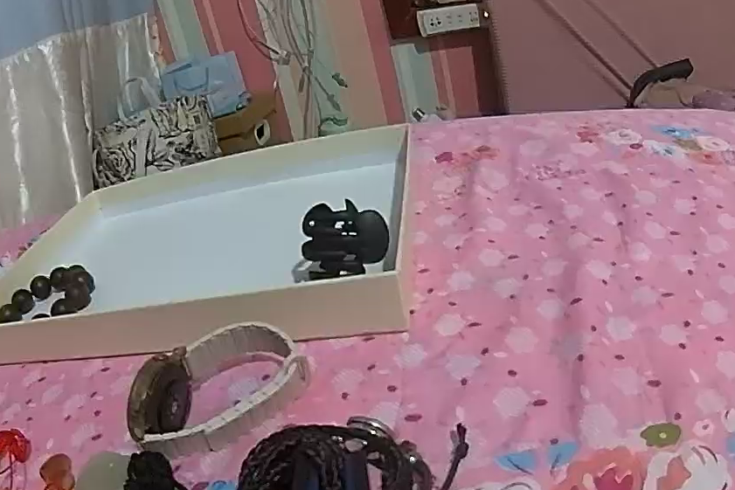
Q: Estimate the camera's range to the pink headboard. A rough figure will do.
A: About 36 inches
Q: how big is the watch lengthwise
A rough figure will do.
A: About 3 inches
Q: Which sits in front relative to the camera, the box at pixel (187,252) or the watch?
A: The watch
